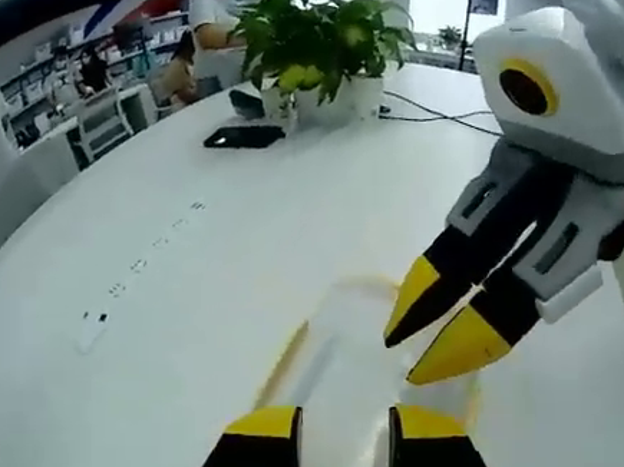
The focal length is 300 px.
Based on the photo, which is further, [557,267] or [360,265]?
[360,265]

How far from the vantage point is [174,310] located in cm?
28.3

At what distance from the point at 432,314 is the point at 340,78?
0.54 m

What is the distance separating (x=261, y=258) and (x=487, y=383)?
25.4 centimetres

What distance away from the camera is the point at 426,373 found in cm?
11.5

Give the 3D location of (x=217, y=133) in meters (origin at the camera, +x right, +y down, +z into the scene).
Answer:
(-0.219, -0.230, 0.648)

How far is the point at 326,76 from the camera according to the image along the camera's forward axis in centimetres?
52.2

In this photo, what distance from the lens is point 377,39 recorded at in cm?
50.1

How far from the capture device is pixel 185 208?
428mm

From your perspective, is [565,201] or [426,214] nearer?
[565,201]

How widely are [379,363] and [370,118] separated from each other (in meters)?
0.54

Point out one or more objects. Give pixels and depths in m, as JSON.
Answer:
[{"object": "food container", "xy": [352, 387], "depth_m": 0.208}, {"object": "dark phone", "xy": [243, 136], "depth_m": 0.606}]

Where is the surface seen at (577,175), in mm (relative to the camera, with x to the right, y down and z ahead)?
(114, -30, 93)

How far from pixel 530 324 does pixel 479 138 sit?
0.61 metres

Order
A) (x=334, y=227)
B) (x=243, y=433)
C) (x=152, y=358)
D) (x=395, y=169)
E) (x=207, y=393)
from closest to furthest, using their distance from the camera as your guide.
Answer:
(x=243, y=433) → (x=207, y=393) → (x=152, y=358) → (x=334, y=227) → (x=395, y=169)

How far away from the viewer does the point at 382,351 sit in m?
0.23

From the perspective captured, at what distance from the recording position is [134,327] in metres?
0.27

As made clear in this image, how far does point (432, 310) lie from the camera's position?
0.460ft
